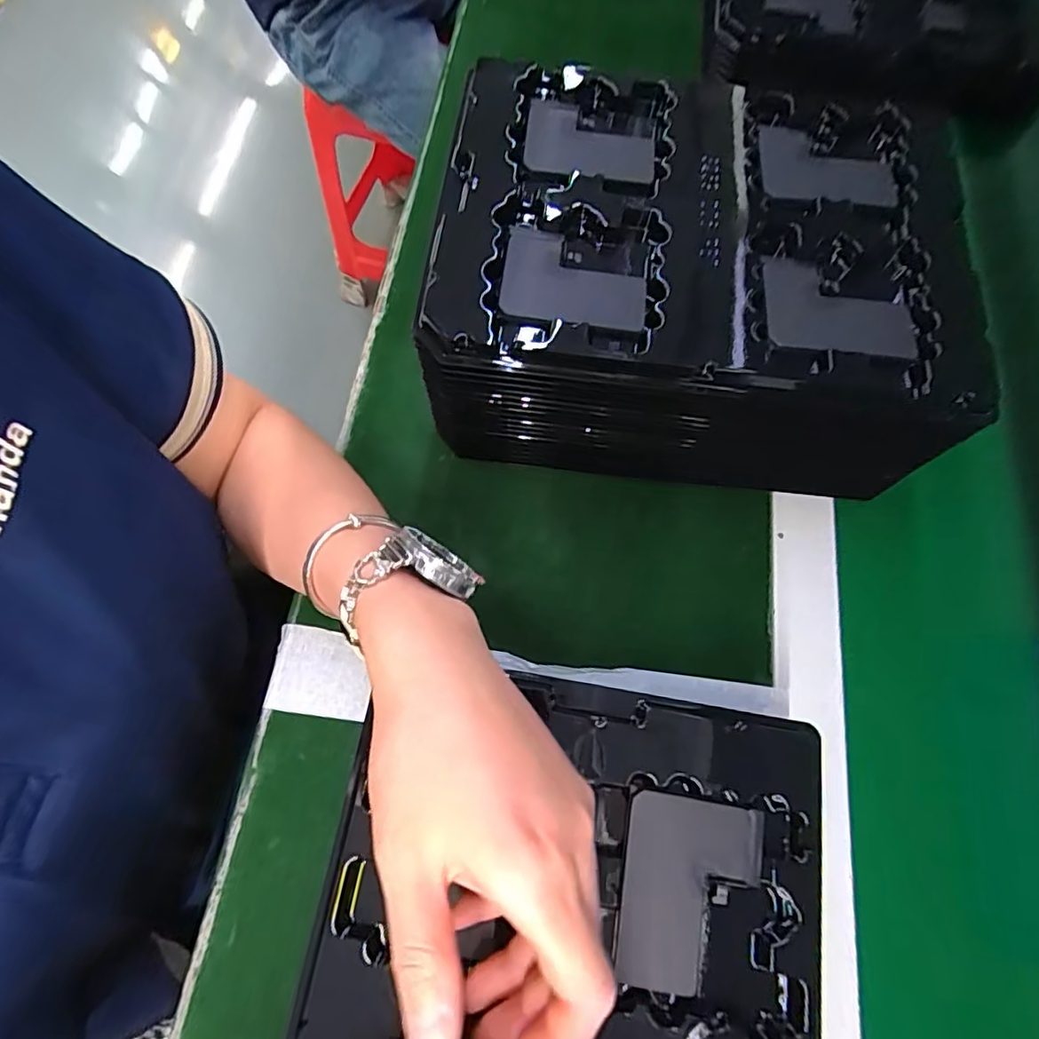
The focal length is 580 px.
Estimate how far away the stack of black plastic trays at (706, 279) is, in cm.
36.9
